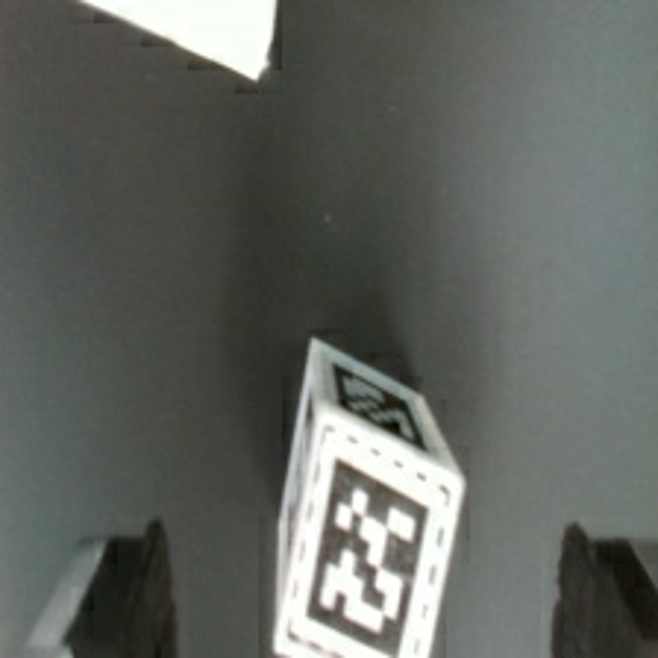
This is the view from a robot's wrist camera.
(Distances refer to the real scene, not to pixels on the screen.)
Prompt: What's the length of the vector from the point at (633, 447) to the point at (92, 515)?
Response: Around 14.6 cm

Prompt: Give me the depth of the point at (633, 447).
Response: Around 13.0 cm

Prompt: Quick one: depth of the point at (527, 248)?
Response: Around 12.1 cm

